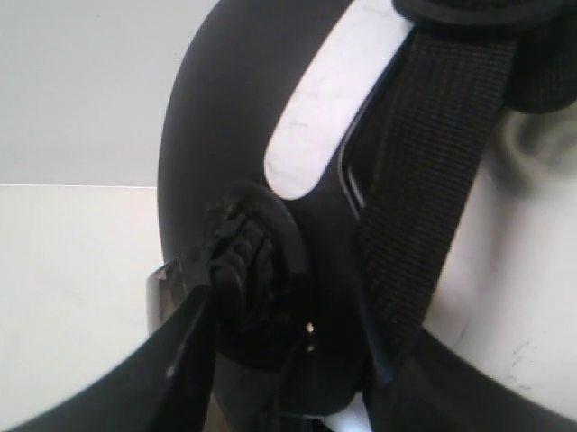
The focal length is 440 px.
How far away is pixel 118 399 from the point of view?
0.221 ft

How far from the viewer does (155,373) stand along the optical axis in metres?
0.076

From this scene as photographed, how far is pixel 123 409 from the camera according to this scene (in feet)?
0.212

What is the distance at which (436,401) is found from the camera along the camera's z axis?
6.7 cm

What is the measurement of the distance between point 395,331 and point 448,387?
0.043ft

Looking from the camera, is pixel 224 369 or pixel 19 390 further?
pixel 19 390

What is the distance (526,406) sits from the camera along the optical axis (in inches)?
2.59

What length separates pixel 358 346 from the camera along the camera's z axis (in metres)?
0.099

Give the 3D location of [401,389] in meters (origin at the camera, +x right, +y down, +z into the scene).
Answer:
(0.019, 0.033, 0.076)

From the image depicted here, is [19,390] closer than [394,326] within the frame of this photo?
No

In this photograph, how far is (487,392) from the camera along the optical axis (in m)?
0.070

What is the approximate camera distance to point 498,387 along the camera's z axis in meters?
0.072

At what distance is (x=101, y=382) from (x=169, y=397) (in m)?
0.013

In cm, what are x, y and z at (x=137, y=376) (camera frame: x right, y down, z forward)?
(-2.5, 3.0, 7.5)

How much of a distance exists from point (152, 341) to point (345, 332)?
0.136 ft
